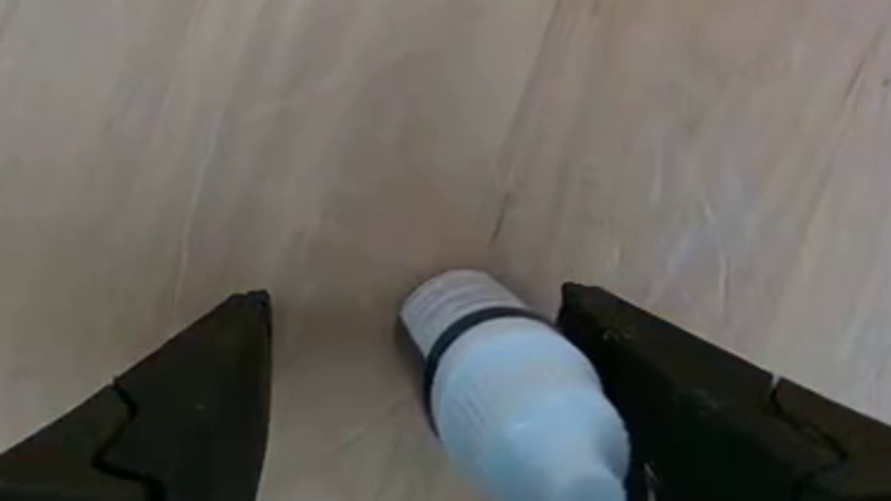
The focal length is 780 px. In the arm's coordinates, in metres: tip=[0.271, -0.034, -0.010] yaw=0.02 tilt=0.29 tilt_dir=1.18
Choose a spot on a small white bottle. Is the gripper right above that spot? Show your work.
Small white bottle: at (509, 404)
Going straight down, the gripper lands at: (407, 307)
Error right in the image ≈ 0.004 m
Error up in the image ≈ -0.002 m
Image right, in the arm's axes = (cos(yaw), sin(yaw)) = (cos(0.02), sin(0.02)) = (1.000, 0.020)
Image up, in the arm's axes = (-sin(yaw), cos(yaw)) = (-0.020, 1.000)
Move = error right × image right + error up × image up = 0.004 × (1.000, 0.020) + (-0.002) × (-0.020, 1.000) = (0.004, -0.002) m
Target = tip + move = (0.271, -0.034) + (0.004, -0.002) = (0.275, -0.036) m
Length of the move = √(0.004² + (-0.002)²) = 0.004 m
Lined up (within 0.02 m)? 0.004 < 0.02, so yes
